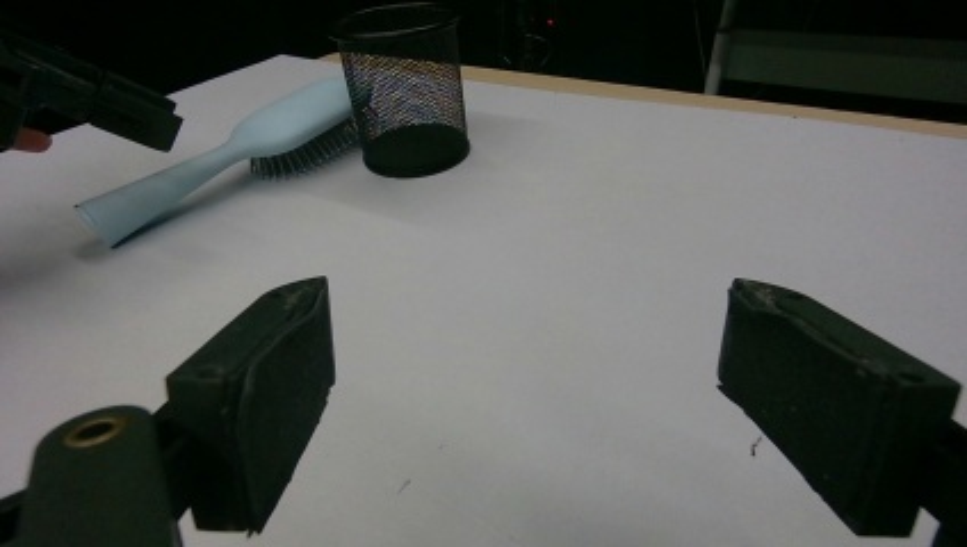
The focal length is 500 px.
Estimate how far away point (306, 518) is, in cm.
17.1
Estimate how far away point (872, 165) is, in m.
0.319
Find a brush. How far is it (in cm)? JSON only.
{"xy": [290, 137], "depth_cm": 35.1}
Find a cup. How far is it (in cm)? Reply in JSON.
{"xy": [393, 39], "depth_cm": 29.5}
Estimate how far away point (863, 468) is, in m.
0.066
